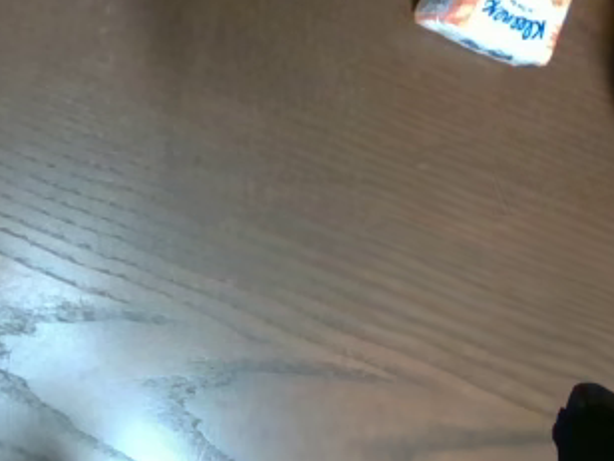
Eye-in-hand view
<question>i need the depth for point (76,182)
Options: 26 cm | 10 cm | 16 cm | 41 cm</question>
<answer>26 cm</answer>
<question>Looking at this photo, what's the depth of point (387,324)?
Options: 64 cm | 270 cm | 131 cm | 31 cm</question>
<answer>31 cm</answer>
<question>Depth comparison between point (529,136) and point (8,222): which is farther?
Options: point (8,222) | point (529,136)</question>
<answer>point (529,136)</answer>
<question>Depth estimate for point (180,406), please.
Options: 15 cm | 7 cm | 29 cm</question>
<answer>29 cm</answer>
